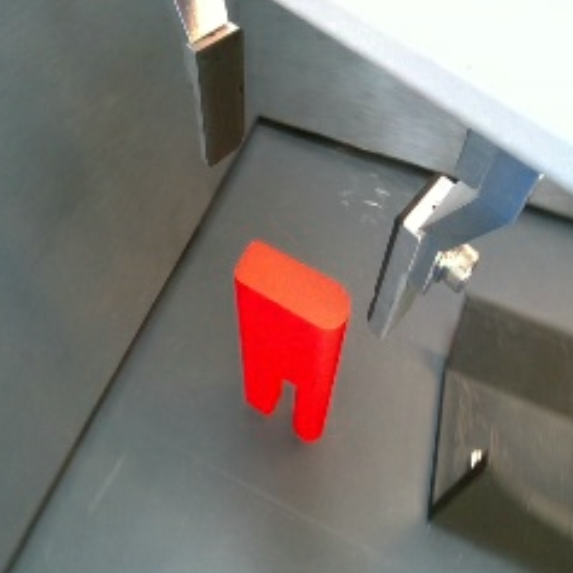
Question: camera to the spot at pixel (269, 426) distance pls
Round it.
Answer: 24 cm

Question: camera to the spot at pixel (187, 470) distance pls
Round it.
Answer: 23 cm

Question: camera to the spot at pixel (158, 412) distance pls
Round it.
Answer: 24 cm

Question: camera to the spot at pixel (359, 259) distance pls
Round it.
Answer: 31 cm

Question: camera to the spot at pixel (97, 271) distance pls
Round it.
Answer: 25 cm

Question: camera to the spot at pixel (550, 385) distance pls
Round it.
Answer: 25 cm

